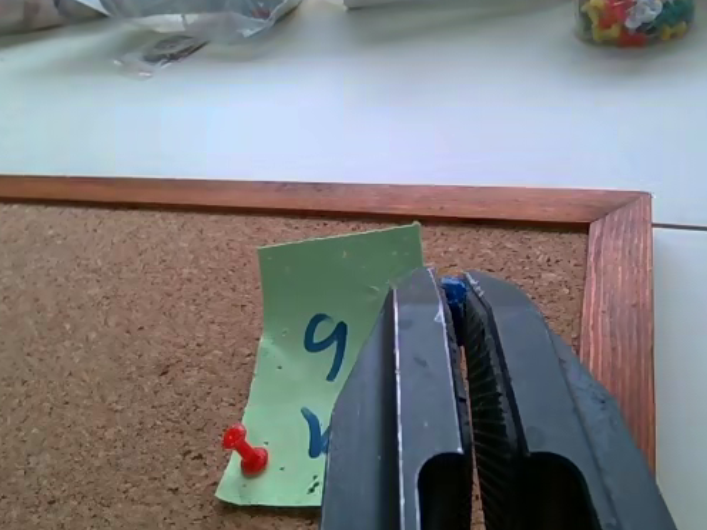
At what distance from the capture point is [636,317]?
0.146m

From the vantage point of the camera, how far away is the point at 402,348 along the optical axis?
72mm

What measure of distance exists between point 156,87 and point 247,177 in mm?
159

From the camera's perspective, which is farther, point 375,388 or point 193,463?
point 193,463

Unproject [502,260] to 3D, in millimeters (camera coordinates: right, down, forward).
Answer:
(47, -1, 175)

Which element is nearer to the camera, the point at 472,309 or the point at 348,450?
the point at 348,450

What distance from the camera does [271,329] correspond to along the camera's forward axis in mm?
170

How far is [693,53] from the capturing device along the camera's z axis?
0.271 m

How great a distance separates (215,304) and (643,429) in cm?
13.3

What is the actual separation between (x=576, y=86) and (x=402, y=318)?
9.46 inches

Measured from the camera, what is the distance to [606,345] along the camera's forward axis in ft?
0.464

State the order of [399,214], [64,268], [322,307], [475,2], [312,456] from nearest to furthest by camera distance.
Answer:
1. [312,456]
2. [322,307]
3. [399,214]
4. [64,268]
5. [475,2]

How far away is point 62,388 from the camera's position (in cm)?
17.8

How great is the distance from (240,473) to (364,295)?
57mm

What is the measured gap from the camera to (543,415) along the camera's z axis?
0.061 m

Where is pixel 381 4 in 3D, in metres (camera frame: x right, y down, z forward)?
(0.021, -0.190, 0.407)

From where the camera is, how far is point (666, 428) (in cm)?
13.7

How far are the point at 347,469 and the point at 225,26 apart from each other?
419mm

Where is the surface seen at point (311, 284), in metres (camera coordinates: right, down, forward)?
(-0.012, 0.006, 0.167)

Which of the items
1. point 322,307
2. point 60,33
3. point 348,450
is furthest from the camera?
point 60,33

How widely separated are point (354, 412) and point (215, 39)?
0.419m

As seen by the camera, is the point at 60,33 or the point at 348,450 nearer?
the point at 348,450

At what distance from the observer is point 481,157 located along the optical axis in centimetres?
24.4
